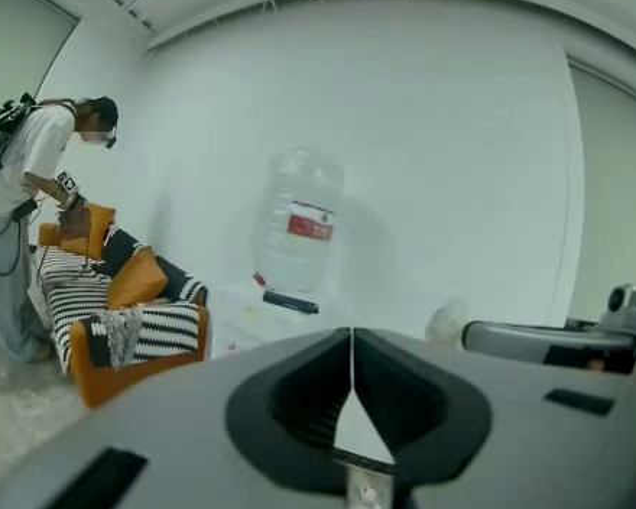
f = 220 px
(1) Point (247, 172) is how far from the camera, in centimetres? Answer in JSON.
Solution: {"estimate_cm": 108.9}
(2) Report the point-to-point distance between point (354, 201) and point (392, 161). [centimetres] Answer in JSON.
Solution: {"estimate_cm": 23.7}
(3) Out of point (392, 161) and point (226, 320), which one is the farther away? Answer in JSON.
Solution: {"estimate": "point (392, 161)"}
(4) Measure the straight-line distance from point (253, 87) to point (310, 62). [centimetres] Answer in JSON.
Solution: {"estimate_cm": 38.6}
